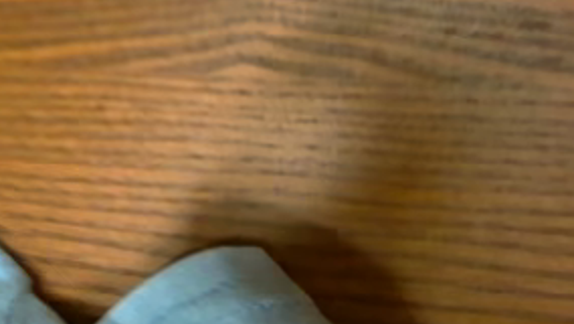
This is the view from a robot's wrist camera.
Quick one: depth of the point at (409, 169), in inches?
Estimated at 5.9 in.
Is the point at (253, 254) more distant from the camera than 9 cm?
yes
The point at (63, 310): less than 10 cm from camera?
no
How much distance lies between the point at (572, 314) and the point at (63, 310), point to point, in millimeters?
Best guess: 117 mm.
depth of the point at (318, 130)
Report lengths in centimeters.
Maybe 15.1 cm.
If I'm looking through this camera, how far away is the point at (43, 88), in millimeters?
The depth is 158 mm.
